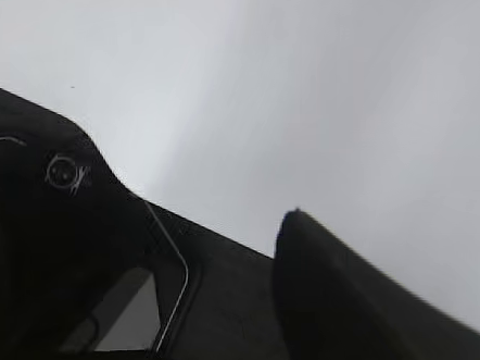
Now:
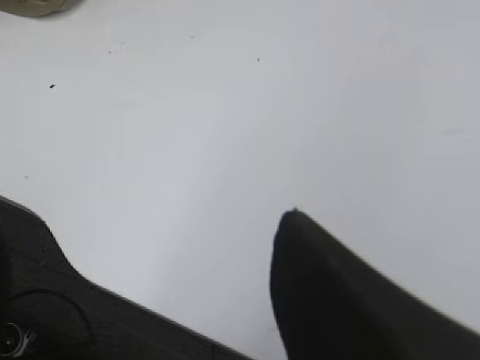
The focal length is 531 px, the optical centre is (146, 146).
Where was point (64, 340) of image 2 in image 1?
hidden
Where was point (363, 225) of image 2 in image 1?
[464, 141]
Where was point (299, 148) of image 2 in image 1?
[395, 45]
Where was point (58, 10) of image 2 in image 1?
out of view
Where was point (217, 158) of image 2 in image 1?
[291, 61]
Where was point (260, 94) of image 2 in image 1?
out of view
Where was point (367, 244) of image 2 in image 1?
[465, 163]
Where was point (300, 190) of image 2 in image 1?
[391, 100]
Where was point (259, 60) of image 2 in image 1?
out of view
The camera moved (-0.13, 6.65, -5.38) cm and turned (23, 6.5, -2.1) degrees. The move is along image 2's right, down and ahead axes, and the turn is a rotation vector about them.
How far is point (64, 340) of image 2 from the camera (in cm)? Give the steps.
Match in image 1: hidden, so can't triangulate
Estimated depth ≈ 101.1 cm
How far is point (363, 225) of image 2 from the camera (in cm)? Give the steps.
Match in image 1: (464, 141)
Lens distortion: small
With the camera's turn undone = (464, 141) rotated by (-23, -6.5, 2.1) degrees = (405, 370)
Parallax in y = 370 − 225 = 145 px
Pixels from centre = 370 − 146 = 224 px
Depth = (focal length × move down − pixels from centre × move ahead) ÷ parallax = (531 × 6.65 − 224 × (-5.38)) ÷ 145 = (3531.15 − (-1205.12)) ÷ 145 = 4736.27 ÷ 145 = 32.7 cm
